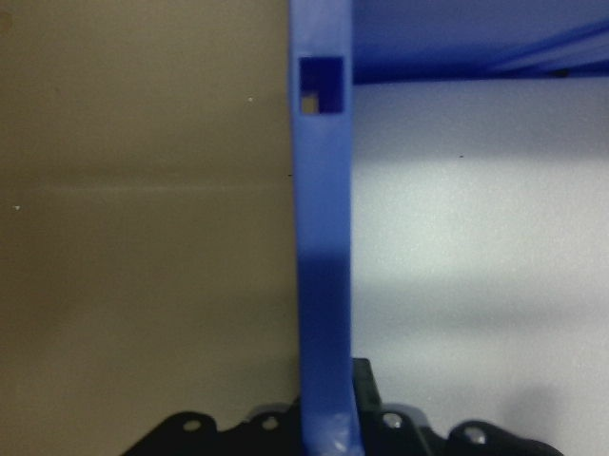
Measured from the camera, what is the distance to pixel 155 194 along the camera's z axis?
0.229 metres

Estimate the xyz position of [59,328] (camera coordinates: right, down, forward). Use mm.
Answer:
(-136, 55, 240)

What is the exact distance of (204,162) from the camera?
8.94 inches

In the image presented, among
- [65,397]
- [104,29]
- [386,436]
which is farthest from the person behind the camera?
[65,397]

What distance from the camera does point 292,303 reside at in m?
0.245

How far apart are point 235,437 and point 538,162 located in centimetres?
20.5

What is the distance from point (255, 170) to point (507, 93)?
5.30 inches

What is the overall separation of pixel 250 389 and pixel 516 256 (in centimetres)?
16.9

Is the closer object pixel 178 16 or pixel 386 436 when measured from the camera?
pixel 386 436

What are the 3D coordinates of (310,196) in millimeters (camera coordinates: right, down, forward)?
(0, -6, 89)

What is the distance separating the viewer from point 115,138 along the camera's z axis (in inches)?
8.73

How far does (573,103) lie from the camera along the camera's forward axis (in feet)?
0.742

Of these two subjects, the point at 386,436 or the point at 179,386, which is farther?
the point at 179,386

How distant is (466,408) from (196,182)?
20.3 centimetres

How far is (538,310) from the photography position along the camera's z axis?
0.251 m

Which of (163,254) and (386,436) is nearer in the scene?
(386,436)

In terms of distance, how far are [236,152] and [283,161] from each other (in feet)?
0.080

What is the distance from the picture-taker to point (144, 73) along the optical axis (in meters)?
0.216

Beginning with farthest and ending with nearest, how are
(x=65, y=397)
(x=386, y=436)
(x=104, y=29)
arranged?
(x=65, y=397)
(x=104, y=29)
(x=386, y=436)

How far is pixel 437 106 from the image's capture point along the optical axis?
0.222 meters

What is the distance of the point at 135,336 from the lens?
0.245 metres

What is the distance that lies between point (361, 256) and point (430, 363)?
0.077 metres

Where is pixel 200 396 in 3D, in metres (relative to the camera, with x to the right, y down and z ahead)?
(-0.064, 0.100, 0.259)
